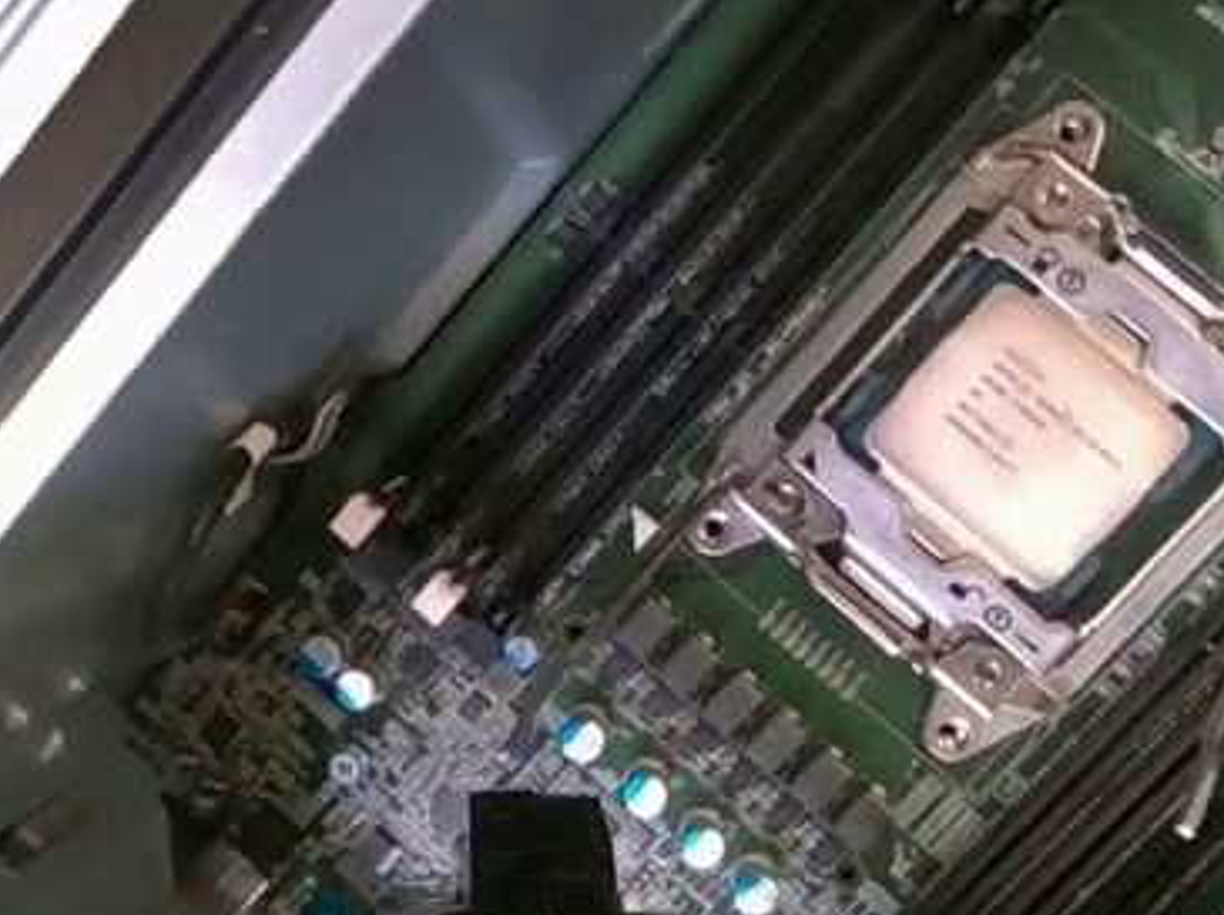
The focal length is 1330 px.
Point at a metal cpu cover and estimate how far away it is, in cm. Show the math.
Location: (1081, 420)
Opposite edges: (861, 624), (1178, 256)
Apparent span = √((1178 − 861)² + (624 − 256)²) = 486 px
Physical span ≈ 8.2 cm
Depth = focal length × physical span ÷ apparent span = 1330 × 8.2 ÷ 486 = 22.4 cm
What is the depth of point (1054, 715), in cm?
23.4
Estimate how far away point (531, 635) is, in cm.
25.1
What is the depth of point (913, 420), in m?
0.229
